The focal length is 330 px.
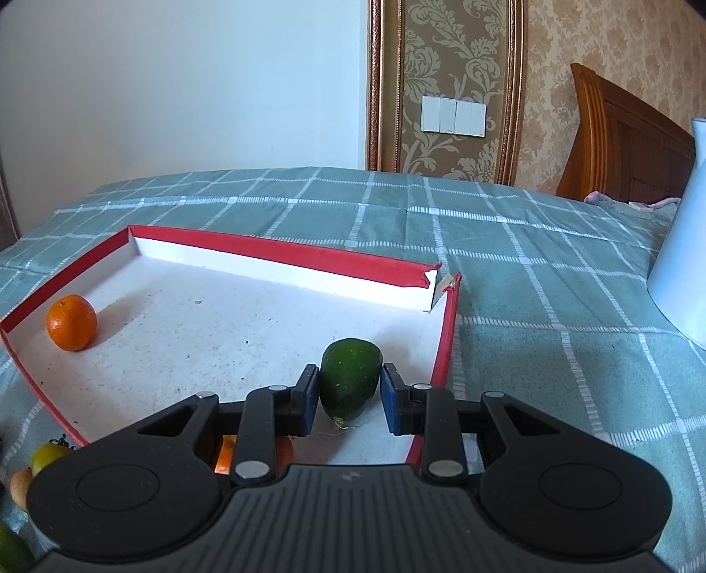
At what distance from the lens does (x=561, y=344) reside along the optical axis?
0.205 m

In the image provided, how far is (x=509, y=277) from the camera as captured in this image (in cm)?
27.7

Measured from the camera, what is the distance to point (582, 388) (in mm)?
171

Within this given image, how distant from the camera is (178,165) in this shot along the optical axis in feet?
2.466

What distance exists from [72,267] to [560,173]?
1.191 m

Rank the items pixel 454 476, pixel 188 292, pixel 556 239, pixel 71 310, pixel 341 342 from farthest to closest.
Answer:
pixel 556 239
pixel 188 292
pixel 71 310
pixel 341 342
pixel 454 476

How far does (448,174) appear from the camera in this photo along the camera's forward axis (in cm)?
78.3

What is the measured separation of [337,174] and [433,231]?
237 millimetres

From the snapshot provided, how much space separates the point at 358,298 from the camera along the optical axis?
24.0cm

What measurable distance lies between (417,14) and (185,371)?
2.679 ft

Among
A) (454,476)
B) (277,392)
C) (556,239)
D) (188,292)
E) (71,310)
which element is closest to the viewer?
(454,476)

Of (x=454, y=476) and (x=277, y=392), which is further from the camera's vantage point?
(x=277, y=392)

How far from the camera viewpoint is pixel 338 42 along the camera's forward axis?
2.082ft

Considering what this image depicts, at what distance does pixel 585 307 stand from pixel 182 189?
0.591 meters

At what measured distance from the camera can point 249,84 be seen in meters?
0.666

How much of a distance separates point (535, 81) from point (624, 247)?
0.653 metres

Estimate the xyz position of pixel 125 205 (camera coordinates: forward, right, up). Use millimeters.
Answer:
(450, -380, 151)

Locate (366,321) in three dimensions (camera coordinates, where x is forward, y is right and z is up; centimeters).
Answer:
(22.2, 1.2, -1.8)

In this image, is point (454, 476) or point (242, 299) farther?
point (242, 299)

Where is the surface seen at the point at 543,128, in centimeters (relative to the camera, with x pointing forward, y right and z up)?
(77.5, 58.0, 49.6)

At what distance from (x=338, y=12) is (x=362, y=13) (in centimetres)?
6.0

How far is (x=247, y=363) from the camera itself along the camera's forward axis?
0.628 feet

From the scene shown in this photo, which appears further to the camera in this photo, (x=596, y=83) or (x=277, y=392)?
(x=596, y=83)
